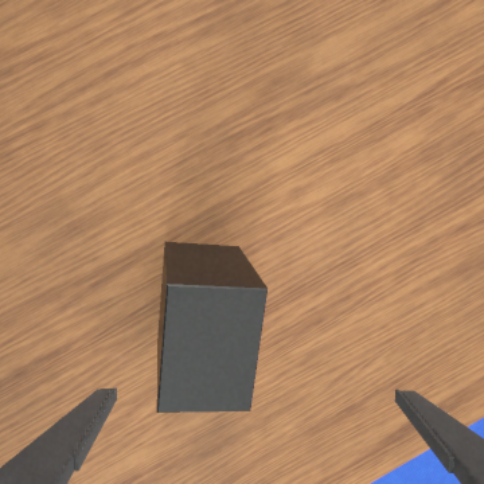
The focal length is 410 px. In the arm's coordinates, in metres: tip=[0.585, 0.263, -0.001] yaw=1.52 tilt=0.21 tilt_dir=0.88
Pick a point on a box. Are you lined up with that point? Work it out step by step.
Box: at (209, 328)
Spot straight below the gripper: (235, 337)
Error right in the image: about -0.013 m
Error up in the image: about 0.006 m
Image right, in the arm's axes = (cos(yaw), sin(yaw)) = (cos(1.52), sin(1.52)) = (0.051, 0.999)
Image up, in the arm's axes = (-sin(yaw), cos(yaw)) = (-0.999, 0.051)
Move = error right * image right + error up * image up = -0.013 * (0.051, 0.999) + 0.006 * (-0.999, 0.051) = (-0.007, -0.013) m
New position = tip + move = (0.585, 0.263) + (-0.007, -0.013) = (0.578, 0.250) m
Distance to move = sqrt((-0.007)^2 + (-0.013)^2) = 0.015 m
Lined up (within 0.02 m)? 0.015 < 0.02, so yes
